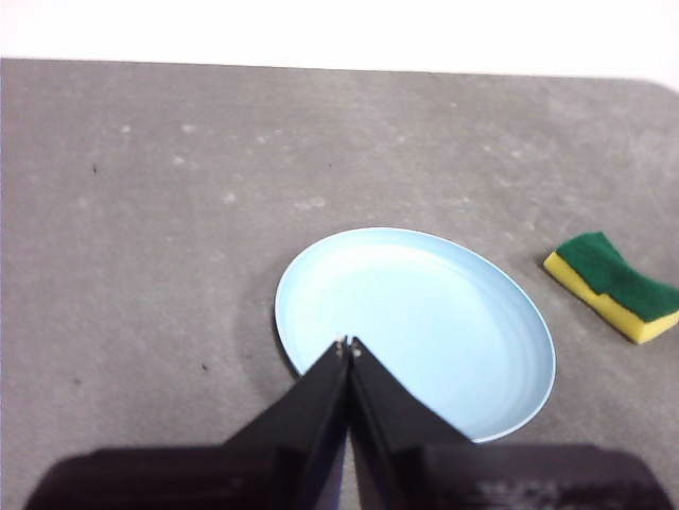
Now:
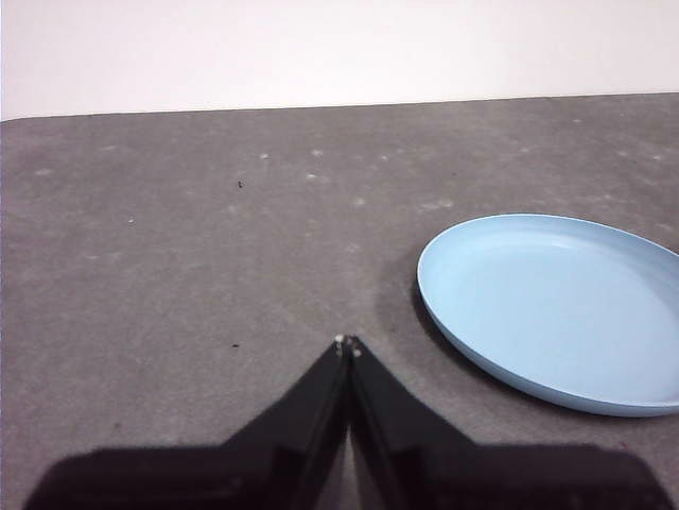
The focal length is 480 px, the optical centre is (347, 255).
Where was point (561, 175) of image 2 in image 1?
[429, 172]
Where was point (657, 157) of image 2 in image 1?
[515, 154]
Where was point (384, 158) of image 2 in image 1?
[261, 141]
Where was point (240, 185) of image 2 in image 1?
[95, 169]
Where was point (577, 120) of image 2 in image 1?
[453, 105]
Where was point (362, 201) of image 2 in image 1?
[232, 196]
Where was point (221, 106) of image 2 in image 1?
[78, 55]
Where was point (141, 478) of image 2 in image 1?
on the gripper
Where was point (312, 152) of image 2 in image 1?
[182, 127]
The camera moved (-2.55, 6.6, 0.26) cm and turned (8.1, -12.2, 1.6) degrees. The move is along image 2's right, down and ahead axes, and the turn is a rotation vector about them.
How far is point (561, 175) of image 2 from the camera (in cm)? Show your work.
Same point in image 1: (429, 172)
Lens distortion: small
With the camera's turn undone = (429, 172) rotated by (-8.1, 12.2, -1.6) degrees = (536, 234)
Parallax in y = 234 - 175 = 59 px
Pixels from centre = 234 - 255 = -21 px
Depth = (focal length * move down - pixels from centre * move ahead) / parallax = (480 * 6.6 - (-21) * 0.26) / 59 = (3168 - (-5.46)) / 59 = 3173.46 / 59 = 53.8 cm
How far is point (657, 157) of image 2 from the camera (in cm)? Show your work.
Same point in image 1: (515, 154)
Lens distortion: small
With the camera's turn undone = (515, 154) rotated by (-8.1, 12.2, -1.6) degrees = (634, 210)
Parallax in y = 210 - 157 = 53 px
Pixels from centre = 210 - 255 = -45 px
Depth = (focal length * move down - pixels from centre * move ahead) / parallax = (480 * 6.6 - (-45) * 0.26) / 53 = (3168 - (-11.7)) / 53 = 3179.7 / 53 = 60.0 cm
